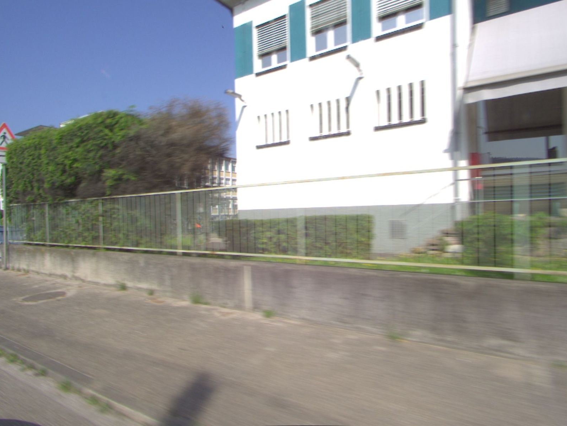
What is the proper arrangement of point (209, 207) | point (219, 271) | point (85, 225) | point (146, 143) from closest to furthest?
point (219, 271), point (209, 207), point (146, 143), point (85, 225)

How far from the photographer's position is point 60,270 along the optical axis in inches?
329

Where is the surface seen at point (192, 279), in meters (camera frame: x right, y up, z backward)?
(-1.45, -1.03, -5.66)

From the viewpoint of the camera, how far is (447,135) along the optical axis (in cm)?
797

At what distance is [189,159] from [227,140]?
36.5 inches

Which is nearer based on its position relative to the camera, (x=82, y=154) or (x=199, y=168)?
(x=199, y=168)

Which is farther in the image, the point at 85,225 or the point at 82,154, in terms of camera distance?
the point at 85,225

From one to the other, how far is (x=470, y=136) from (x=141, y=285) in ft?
26.0

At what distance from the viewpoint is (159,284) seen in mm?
6152

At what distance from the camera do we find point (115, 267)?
697 cm

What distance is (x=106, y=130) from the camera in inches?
281

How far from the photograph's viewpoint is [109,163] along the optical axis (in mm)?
7273

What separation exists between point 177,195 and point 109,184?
49.8 inches

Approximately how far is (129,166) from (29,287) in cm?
339

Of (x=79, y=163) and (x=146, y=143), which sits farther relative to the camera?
(x=79, y=163)

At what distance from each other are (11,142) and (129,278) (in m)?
5.67

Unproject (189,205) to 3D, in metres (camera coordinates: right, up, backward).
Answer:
(-1.76, 0.14, -6.65)

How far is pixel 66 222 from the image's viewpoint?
8.54 m

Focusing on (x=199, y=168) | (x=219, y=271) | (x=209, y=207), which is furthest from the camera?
(x=199, y=168)

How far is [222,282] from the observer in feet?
17.2

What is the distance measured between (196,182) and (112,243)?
2752 mm

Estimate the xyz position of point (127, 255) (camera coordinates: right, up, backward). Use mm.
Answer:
(-3032, -789, -6945)

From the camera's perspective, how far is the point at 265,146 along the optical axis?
11171mm
